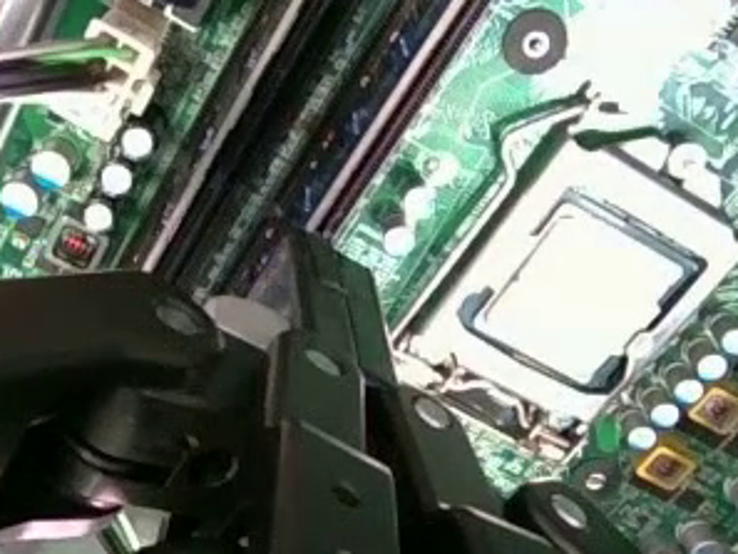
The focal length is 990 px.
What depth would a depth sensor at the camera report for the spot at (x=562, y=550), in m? 0.118 m, roughly.
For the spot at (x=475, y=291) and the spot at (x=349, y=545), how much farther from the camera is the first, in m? Around 0.124 m deeper.
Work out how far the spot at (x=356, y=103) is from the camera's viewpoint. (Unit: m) The spot at (x=356, y=103) sits about 0.187 m away.
